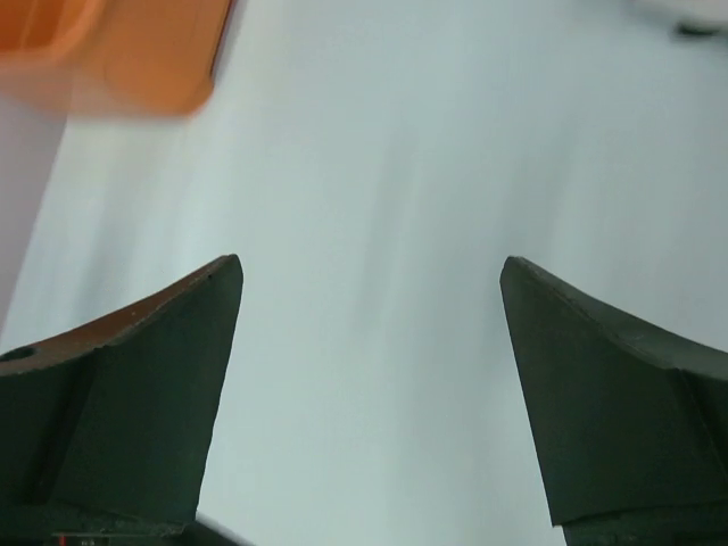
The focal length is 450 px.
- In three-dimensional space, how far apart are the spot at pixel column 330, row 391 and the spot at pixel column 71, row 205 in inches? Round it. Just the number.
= 22
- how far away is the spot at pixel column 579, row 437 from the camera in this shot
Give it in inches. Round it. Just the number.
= 4
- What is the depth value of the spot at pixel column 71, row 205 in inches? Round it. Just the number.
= 27
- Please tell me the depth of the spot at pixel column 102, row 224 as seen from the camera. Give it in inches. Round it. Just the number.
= 25
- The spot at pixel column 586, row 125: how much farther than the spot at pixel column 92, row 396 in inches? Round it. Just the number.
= 12
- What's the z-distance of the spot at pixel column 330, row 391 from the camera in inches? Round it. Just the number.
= 16
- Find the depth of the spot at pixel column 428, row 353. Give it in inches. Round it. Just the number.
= 15
